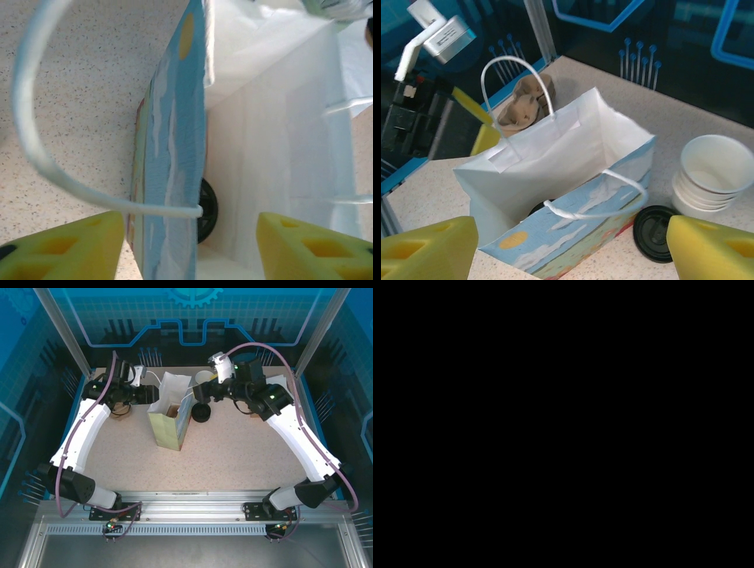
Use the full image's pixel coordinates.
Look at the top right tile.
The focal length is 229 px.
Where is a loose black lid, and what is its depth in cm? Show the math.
Location: (652, 230)
Edges: (650, 259), (657, 205)
Size in the image = √((657 − 650)² + (259 − 205)²) = 54 px
Real size ≈ 8.9 cm
Distance from the camera = focal length × real size ÷ size in the image = 229 × 8.9 ÷ 54 = 37.7 cm
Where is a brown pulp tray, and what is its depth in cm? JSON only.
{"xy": [527, 102], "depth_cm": 57.9}
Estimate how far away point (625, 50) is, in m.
0.623
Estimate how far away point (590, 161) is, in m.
0.432
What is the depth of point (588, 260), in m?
0.426
